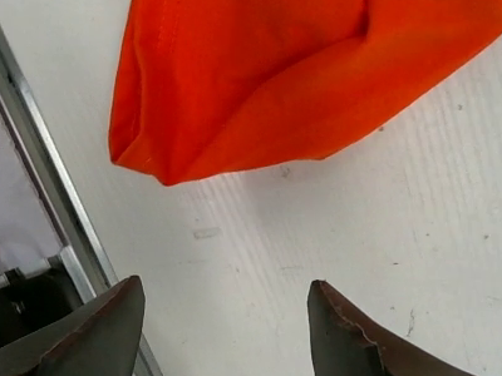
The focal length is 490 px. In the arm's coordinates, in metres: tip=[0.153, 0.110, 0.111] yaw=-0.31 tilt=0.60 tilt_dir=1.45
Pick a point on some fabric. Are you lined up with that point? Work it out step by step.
Fabric: pixel (276, 41)
Going straight down, the gripper lands at: (259, 208)
Offset right in the picture: about 0.008 m
Offset up in the picture: about 0.077 m
Picture right, in the arm's axes = (cos(yaw), sin(yaw)) = (cos(-0.31), sin(-0.31)) = (0.952, -0.305)
Picture up, in the arm's axes = (-sin(yaw), cos(yaw)) = (0.305, 0.952)
Move = offset right * picture right + offset up * picture up = 0.008 * (0.952, -0.305) + 0.077 * (0.305, 0.952) = (0.031, 0.071) m
Target = tip + move = (0.153, 0.110) + (0.031, 0.071) = (0.184, 0.181) m
Distance to move = sqrt(0.031^2 + 0.071^2) = 0.077 m
Lined up (within 0.02 m)? 0.077 >= 0.02, so no
